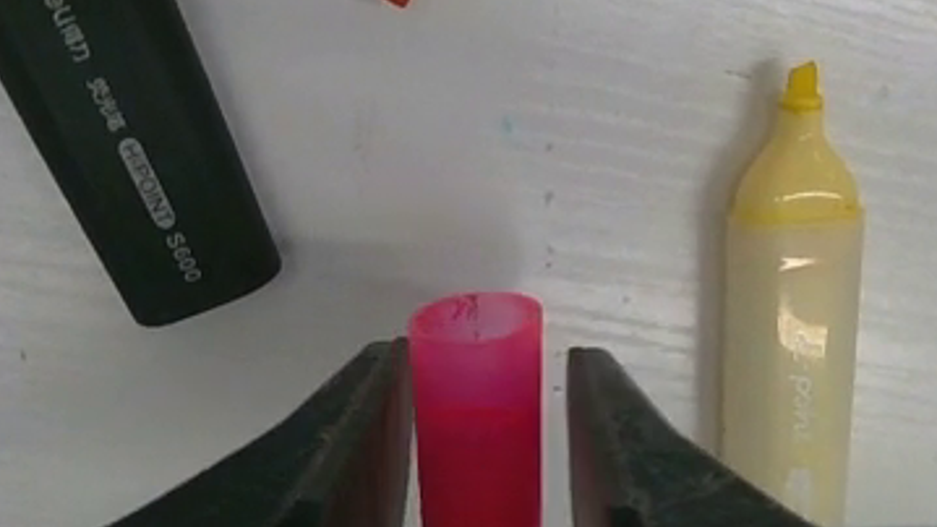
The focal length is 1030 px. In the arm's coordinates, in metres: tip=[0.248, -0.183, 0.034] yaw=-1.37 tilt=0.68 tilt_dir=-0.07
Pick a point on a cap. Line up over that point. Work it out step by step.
Cap: at (478, 343)
Spot straight below the gripper: (489, 365)
Offset right in the picture ~ -0.003 m
Offset up in the picture ~ 0.009 m
Picture right, in the arm's axes = (cos(yaw), sin(yaw)) = (cos(-1.37), sin(-1.37)) = (0.199, -0.980)
Picture up, in the arm's axes = (-sin(yaw), cos(yaw)) = (0.980, 0.199)
Move = offset right * picture right + offset up * picture up = -0.003 * (0.199, -0.980) + 0.009 * (0.980, 0.199) = (0.008, 0.005) m
Target = tip + move = (0.248, -0.183) + (0.008, 0.005) = (0.256, -0.178) m
Distance to move = sqrt(0.008**2 + 0.005**2) = 0.009 m
Lined up already (within 0.02 m)? 0.009 < 0.02, so yes
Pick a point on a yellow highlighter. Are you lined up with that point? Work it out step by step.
Yellow highlighter: at (797, 215)
Spot straight below the gripper: (489, 365)
Offset right in the picture ~ 0.054 m
Offset up in the picture ~ 0.018 m
Picture right, in the arm's axes = (cos(yaw), sin(yaw)) = (cos(-1.37), sin(-1.37)) = (0.199, -0.980)
Picture up, in the arm's axes = (-sin(yaw), cos(yaw)) = (0.980, 0.199)
Move = offset right * picture right + offset up * picture up = 0.054 * (0.199, -0.980) + 0.018 * (0.980, 0.199) = (0.028, -0.049) m
Target = tip + move = (0.248, -0.183) + (0.028, -0.049) = (0.276, -0.232) m
Distance to move = sqrt(0.028**2 + (-0.049)**2) = 0.056 m
Lined up (within 0.02 m)? 0.056 >= 0.02, so no
